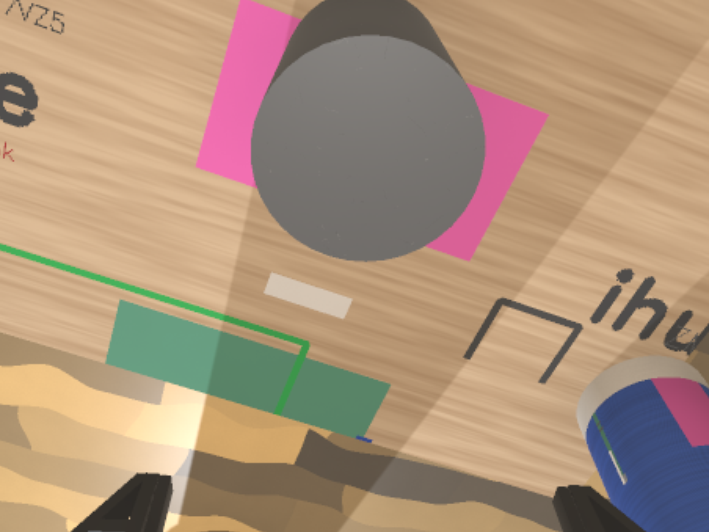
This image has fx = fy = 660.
Tell me how far it is between the spot at pixel (x=678, y=209) and the cylinder located at (x=367, y=131). A rough figure will do. Say it as you would aloud.
Six inches

the camera and the spot at pixel (x=204, y=498) more than 30 inches apart? (yes/no)
No

Estimate the distance that separates the spot at pixel (x=369, y=32) and the spot at pixel (x=441, y=259). A rough figure will do. Say it as you would aloud.
Five inches

